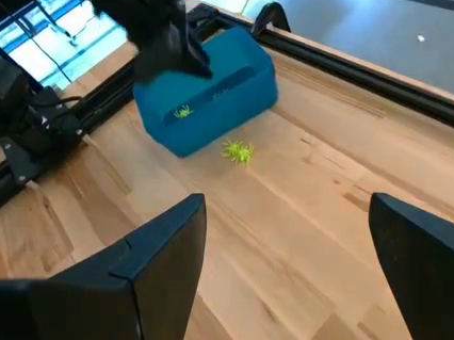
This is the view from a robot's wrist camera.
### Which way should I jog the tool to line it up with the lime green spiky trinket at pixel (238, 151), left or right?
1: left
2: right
1

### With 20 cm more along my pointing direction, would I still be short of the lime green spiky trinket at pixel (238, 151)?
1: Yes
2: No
1

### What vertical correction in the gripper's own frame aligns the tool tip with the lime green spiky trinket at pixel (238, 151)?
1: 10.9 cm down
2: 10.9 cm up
1

